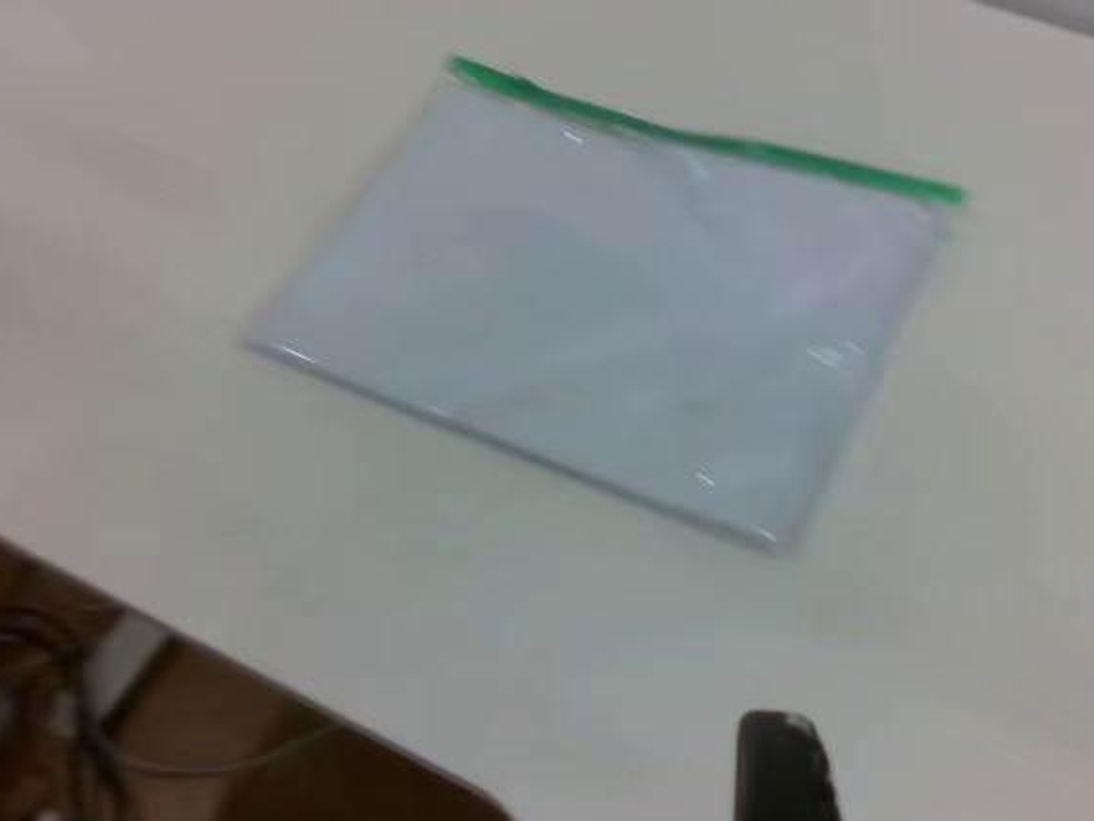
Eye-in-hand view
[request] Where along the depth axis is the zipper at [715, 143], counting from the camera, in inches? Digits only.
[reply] 26.5
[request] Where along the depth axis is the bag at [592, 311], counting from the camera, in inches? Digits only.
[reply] 24.5
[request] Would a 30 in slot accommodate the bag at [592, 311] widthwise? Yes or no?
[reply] Yes.
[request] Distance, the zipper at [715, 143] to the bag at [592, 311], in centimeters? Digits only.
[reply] 13.5
